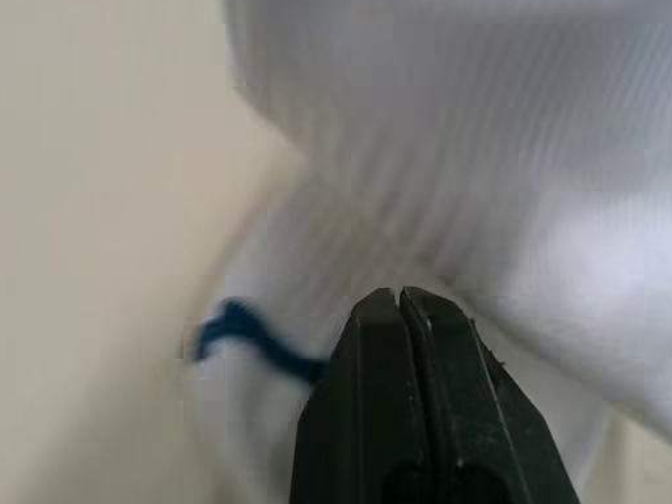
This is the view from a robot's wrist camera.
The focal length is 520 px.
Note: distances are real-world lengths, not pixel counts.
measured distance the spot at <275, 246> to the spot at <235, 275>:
1.1 centimeters
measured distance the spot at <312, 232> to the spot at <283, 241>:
0.7 centimeters
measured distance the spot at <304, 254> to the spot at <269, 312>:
1.4 centimeters
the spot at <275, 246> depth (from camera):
11.0 centimeters
